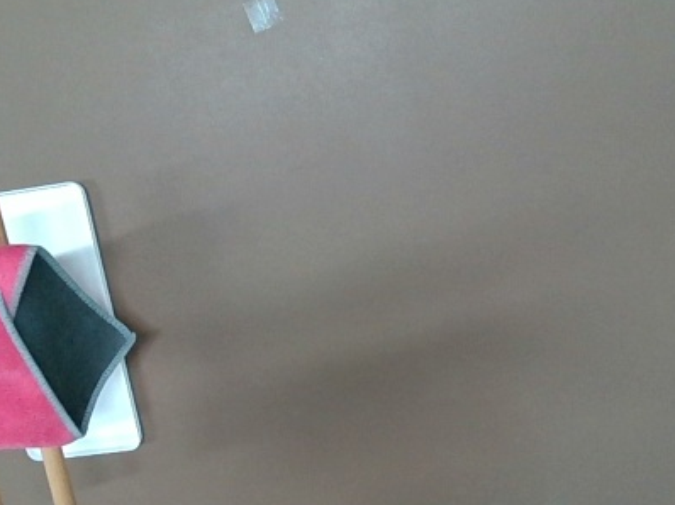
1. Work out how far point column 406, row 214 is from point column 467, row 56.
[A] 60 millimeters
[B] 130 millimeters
[B] 130 millimeters
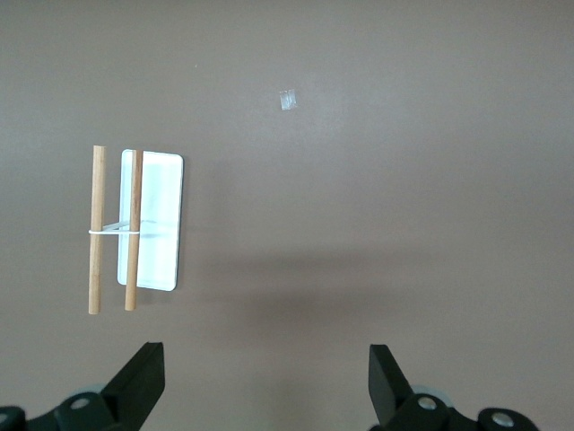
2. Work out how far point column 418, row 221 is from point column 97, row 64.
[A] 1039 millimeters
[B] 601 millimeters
[B] 601 millimeters
